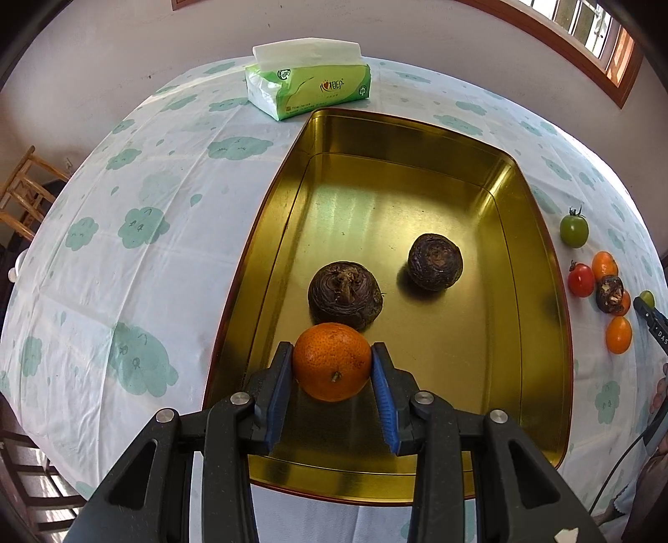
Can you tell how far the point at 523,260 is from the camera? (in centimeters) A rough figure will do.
Roughly 15 centimeters.
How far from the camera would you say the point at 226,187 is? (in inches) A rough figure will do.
Roughly 8 inches.
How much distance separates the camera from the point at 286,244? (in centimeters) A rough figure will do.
Roughly 17 centimeters.
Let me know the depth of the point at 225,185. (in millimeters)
Roughly 194 millimeters.
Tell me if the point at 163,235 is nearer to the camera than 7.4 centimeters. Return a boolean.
False
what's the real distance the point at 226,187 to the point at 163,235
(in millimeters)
Roughly 67 millimeters.
